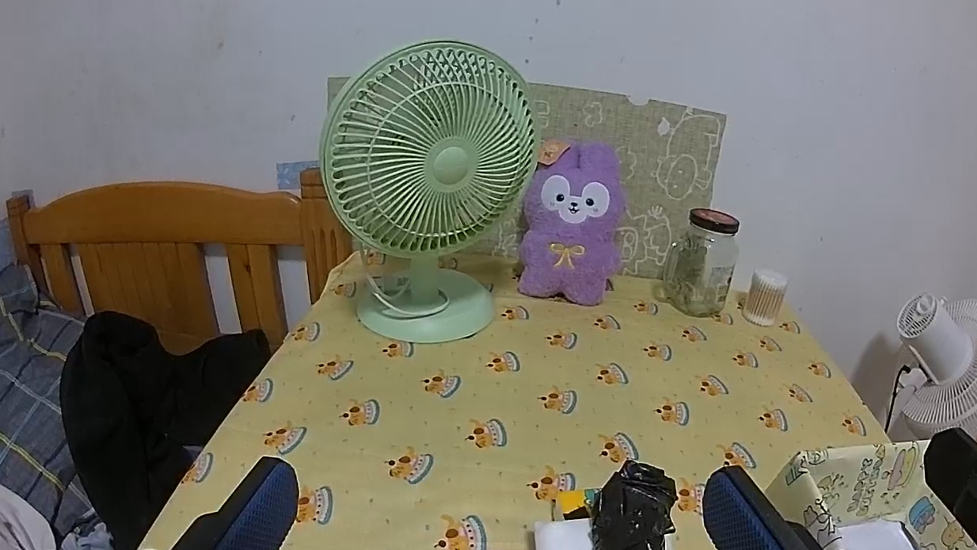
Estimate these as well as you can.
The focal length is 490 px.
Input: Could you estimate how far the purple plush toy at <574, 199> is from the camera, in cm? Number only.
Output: 62.4
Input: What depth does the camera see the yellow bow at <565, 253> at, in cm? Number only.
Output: 62.9
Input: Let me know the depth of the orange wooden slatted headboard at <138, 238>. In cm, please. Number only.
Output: 74.2
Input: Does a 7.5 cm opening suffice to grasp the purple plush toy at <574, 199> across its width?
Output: no
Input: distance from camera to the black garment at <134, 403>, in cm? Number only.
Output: 62.9
